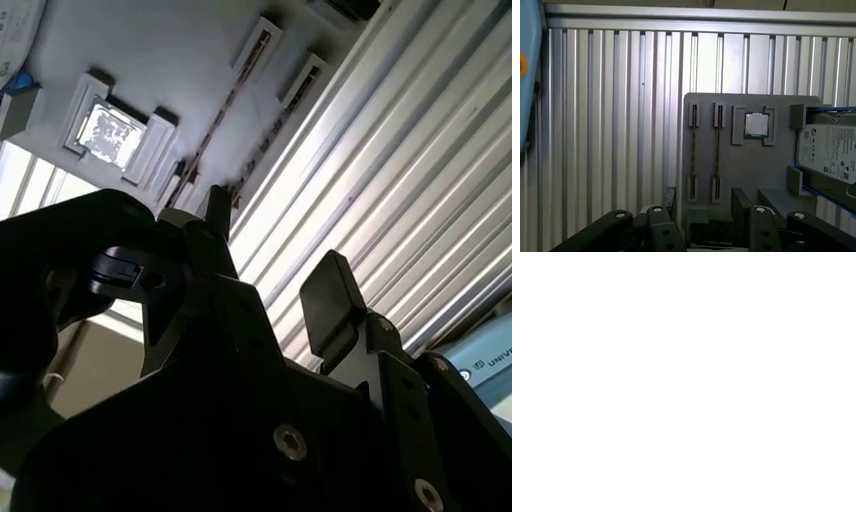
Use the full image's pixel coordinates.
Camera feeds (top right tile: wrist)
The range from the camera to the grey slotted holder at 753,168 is 0.318 metres.
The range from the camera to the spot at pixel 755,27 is 0.317 metres.
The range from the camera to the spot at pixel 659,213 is 0.102 metres.
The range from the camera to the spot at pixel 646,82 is 0.322 metres.
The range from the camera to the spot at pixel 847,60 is 0.317 metres.
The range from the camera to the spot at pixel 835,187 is 0.230 metres.
